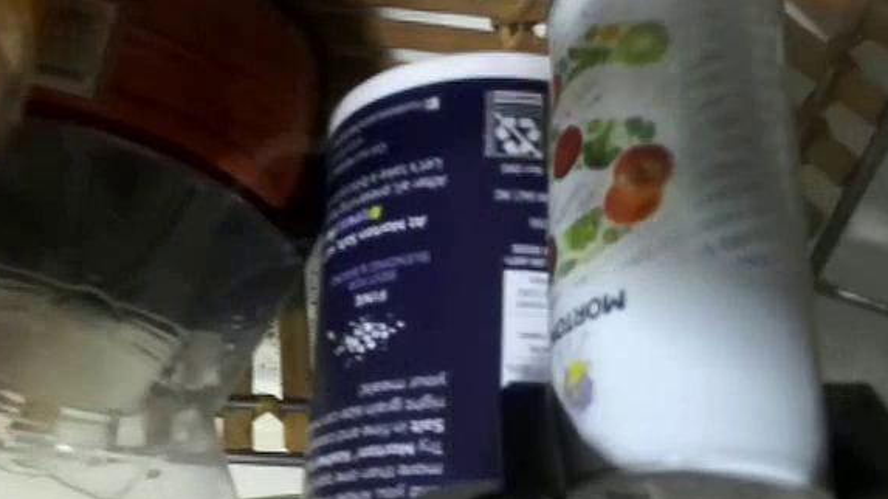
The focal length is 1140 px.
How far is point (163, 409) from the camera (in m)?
0.21
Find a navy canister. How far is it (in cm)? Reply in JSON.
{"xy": [425, 279], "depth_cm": 23.5}
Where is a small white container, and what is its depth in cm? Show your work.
Pixel: (682, 247)
Edges: (554, 252), (807, 234)
Size in pixels = √((807 − 554)² + (252 − 234)²) = 254 px
Actual size ≈ 3.7 cm
Distance = focal length × actual size ÷ size in pixels = 1140 × 3.7 ÷ 254 = 16.6 cm
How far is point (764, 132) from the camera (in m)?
0.17
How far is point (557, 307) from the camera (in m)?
0.17
